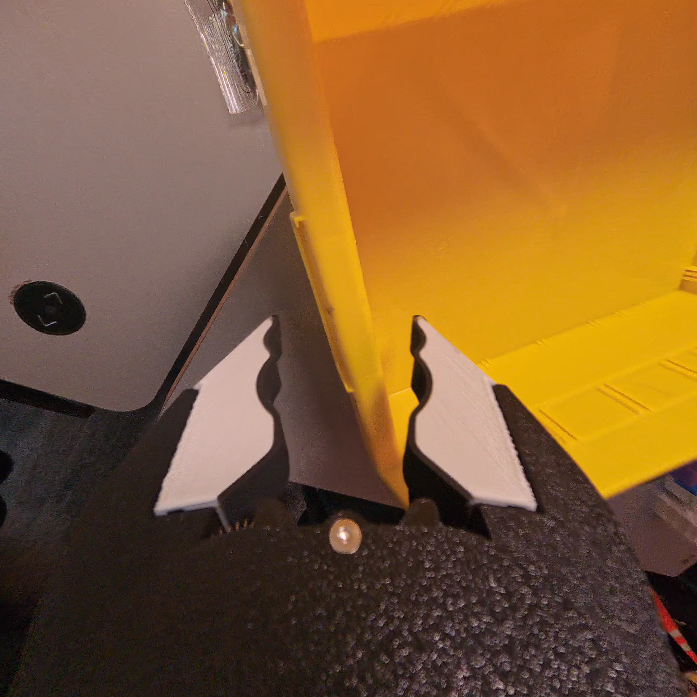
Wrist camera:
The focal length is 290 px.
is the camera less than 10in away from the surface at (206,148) Yes
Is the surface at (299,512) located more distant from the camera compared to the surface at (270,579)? Yes
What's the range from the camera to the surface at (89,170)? 6.3in
